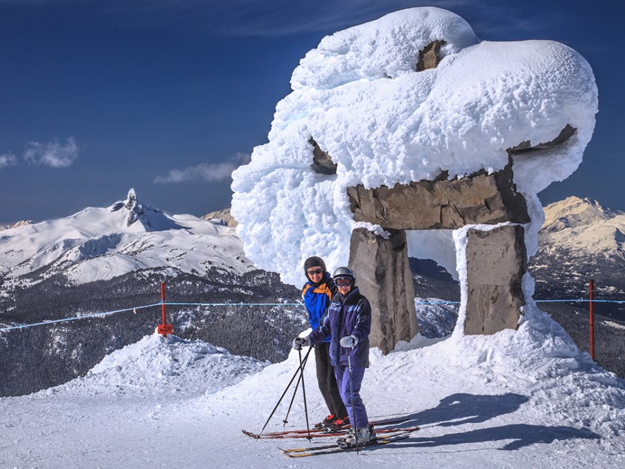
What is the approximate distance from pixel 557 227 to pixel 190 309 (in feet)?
150

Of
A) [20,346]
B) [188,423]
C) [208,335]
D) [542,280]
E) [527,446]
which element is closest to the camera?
[527,446]

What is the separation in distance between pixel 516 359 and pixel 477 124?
307 cm

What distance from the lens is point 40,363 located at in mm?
45835

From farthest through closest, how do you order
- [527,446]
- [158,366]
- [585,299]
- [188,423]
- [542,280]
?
[542,280] → [158,366] → [585,299] → [188,423] → [527,446]

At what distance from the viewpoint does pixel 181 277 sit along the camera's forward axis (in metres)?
70.7

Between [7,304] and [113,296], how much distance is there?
12.7 meters

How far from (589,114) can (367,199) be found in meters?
3.29

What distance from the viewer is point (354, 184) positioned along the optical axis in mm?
9580

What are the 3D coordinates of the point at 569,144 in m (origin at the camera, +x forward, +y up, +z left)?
(8.74, 1.26, -3.60)

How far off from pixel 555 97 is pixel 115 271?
76031 mm

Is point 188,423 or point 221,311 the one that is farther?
point 221,311

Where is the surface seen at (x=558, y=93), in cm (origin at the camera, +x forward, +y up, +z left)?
(801, 181, -316)

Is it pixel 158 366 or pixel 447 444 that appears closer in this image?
pixel 447 444

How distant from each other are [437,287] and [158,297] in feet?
94.2

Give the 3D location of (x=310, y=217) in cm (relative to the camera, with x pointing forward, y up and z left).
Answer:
(1010, 27, 3)

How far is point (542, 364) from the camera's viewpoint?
7810 mm

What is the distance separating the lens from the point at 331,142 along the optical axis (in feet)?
30.7

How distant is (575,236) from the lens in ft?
225

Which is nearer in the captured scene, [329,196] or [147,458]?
[147,458]

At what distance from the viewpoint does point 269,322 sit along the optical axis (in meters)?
44.1

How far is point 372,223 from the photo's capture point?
31.5 ft

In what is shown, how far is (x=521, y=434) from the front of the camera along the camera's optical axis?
21.2 ft
